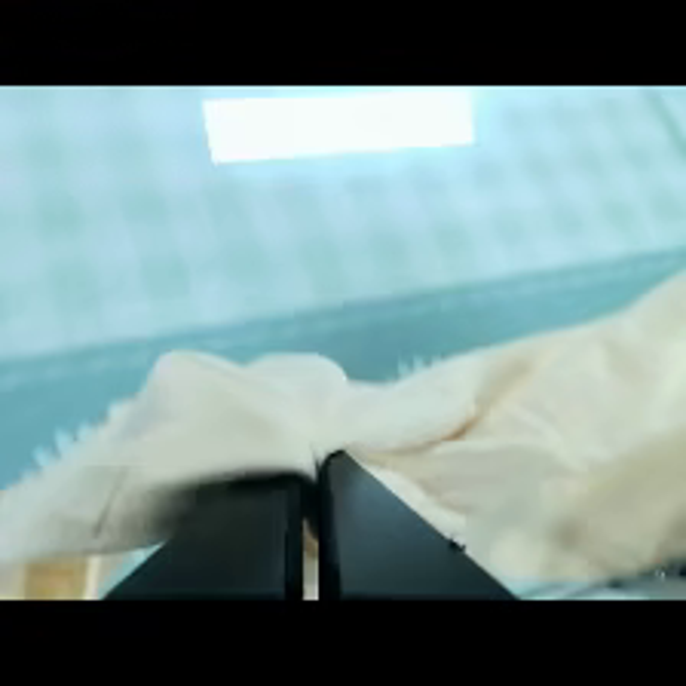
(1) Length of the straight line joining the surface at [350, 264] and the surface at [460, 142], in centimetres? Tell me briefly.
Solution: approx 24.2 cm
(2) How much distance separates the camera from the surface at [154, 286], in centimetres? Tell me briefly.
Solution: Close to 66.6 cm.
(3) How far is the surface at [65, 362] from me, looking through this camera, in centimetres? Tell me briefly.
Solution: The surface at [65, 362] sits about 61.1 cm away.
(4) what depth is the surface at [350, 264] at
I need it in centimetres. Tell me briefly.
Solution: Estimated at 74.0 cm.
(5) Could you tell me how far apart the surface at [454, 252] and the surface at [65, 362] really are, in centimetres? Tell me briefly.
Solution: Around 41.3 cm, point to point.
